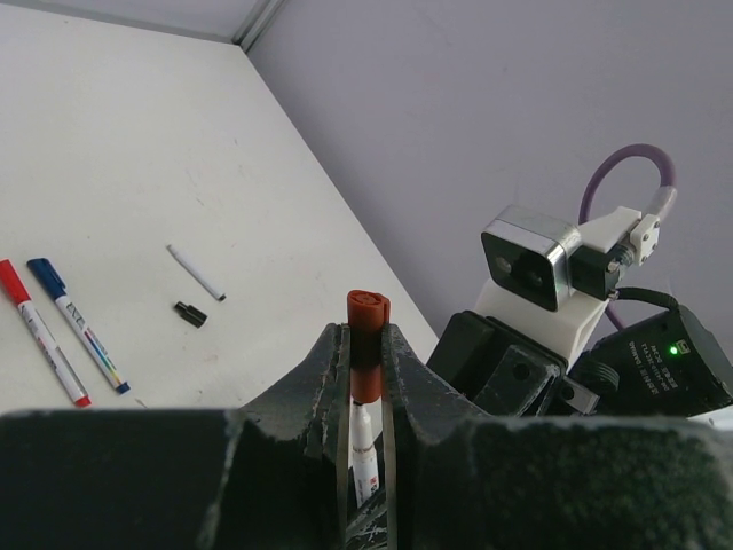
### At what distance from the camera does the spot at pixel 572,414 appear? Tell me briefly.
Approximately 20.4 cm.

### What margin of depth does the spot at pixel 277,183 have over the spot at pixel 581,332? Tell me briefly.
47.3 cm, approximately.

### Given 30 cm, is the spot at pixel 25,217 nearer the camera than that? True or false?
false

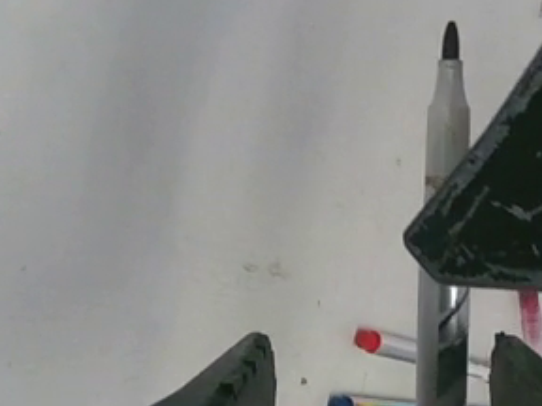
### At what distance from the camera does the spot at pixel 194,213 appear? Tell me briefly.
Approximately 28.6 cm.

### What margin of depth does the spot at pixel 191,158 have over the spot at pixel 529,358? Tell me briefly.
16.9 cm, approximately.

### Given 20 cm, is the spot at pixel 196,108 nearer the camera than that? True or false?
false

